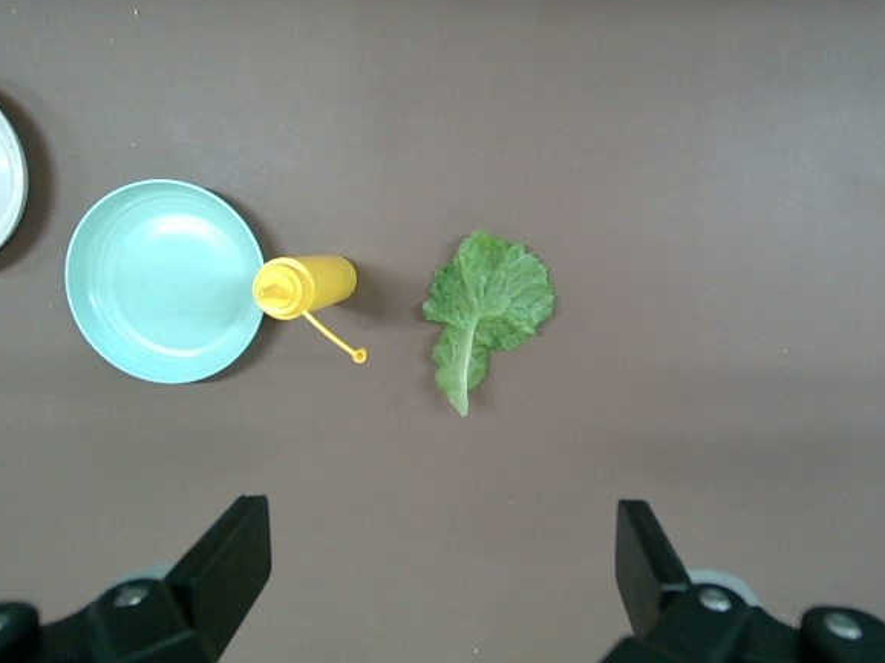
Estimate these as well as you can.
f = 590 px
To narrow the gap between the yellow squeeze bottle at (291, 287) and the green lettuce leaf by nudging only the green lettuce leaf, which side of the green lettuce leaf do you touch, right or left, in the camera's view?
right
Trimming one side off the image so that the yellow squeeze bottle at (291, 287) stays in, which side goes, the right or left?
right
